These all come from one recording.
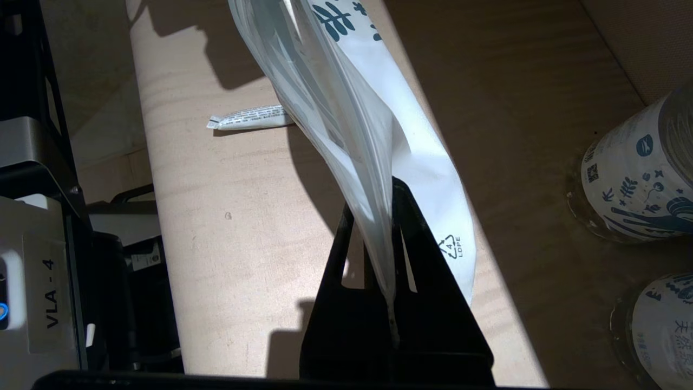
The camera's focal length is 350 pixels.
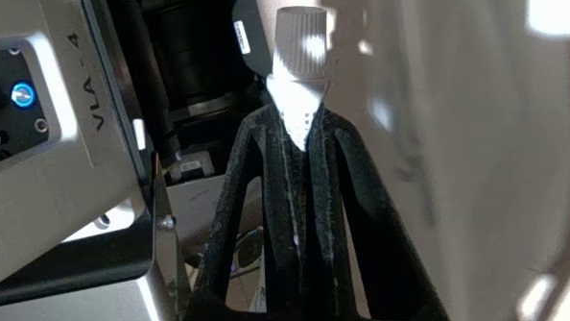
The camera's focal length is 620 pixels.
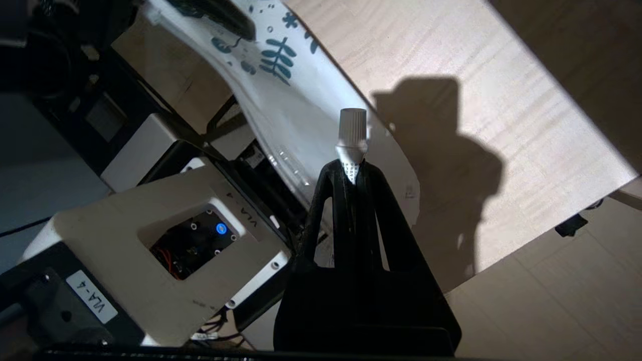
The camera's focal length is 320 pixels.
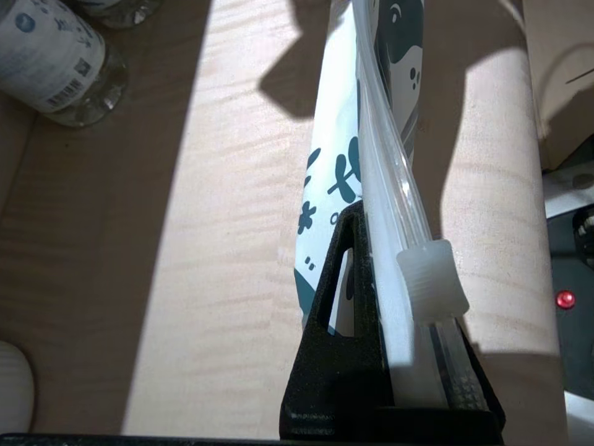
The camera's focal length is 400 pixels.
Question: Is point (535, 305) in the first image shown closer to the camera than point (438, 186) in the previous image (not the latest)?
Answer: yes

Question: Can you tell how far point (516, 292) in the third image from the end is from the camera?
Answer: 25.7 cm

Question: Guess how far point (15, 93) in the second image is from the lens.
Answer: 40.8 cm

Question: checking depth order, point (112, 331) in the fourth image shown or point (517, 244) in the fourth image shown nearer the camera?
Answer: point (517, 244) in the fourth image shown

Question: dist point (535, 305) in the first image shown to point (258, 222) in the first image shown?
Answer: 18.1 cm

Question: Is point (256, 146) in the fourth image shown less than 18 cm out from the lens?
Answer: no

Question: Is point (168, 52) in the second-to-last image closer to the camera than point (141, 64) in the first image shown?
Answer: no

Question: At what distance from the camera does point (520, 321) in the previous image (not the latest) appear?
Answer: 106.0 cm

